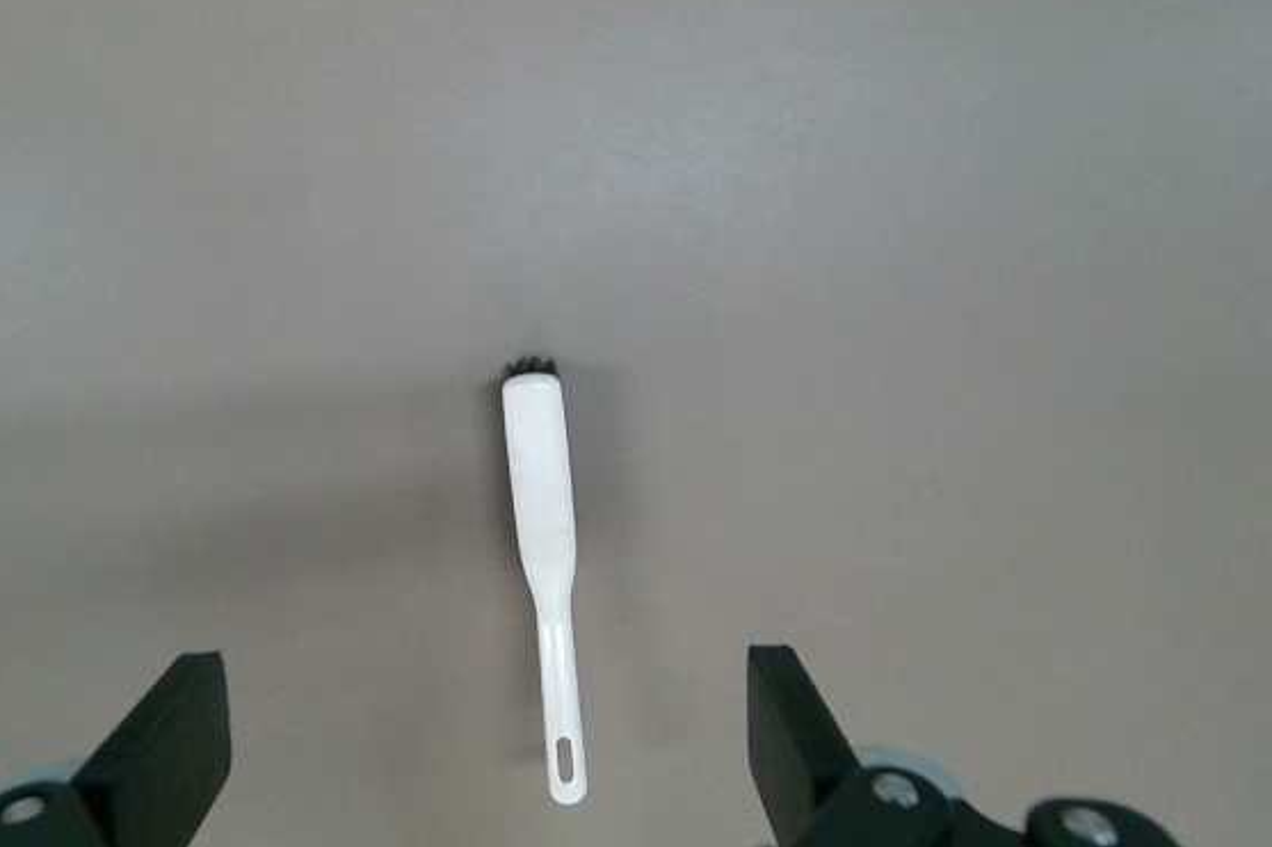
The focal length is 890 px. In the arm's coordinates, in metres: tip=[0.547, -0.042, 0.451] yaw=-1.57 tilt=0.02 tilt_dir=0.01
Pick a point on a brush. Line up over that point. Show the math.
Brush: at (537, 457)
Spot straight below the gripper: (524, 373)
Offset right in the picture: about 0.008 m
Offset up in the picture: about -0.054 m
Picture right, in the arm's axes = (cos(yaw), sin(yaw)) = (cos(-1.57), sin(-1.57)) = (0.001, -1.000)
Picture up, in the arm's axes = (-sin(yaw), cos(yaw)) = (1.000, 0.001)
Move = offset right * picture right + offset up * picture up = 0.008 * (0.001, -1.000) + (-0.054) * (1.000, 0.001) = (-0.054, -0.008) m
Goal = tip + move = (0.547, -0.042) + (-0.054, -0.008) = (0.493, -0.050) m
Distance to move = sqrt((-0.054)^2 + (-0.008)^2) = 0.055 m
Lined up to begin with (within 0.02 m)? 0.055 >= 0.02, so no
